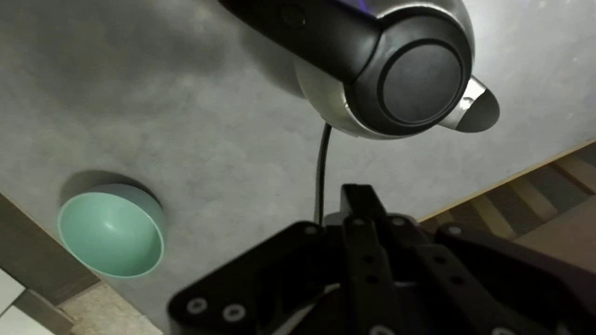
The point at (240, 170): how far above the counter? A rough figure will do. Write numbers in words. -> zero centimetres
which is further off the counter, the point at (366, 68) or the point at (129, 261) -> the point at (366, 68)
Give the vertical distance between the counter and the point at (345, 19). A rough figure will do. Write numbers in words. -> twenty-three centimetres
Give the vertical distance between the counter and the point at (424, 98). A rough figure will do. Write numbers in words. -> twenty-two centimetres
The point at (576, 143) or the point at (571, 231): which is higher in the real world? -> the point at (571, 231)
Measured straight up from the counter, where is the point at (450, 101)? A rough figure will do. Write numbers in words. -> twenty-two centimetres
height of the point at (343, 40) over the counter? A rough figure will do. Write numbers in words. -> twenty-three centimetres
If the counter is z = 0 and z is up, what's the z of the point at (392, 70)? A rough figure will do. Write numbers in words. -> twenty-three centimetres
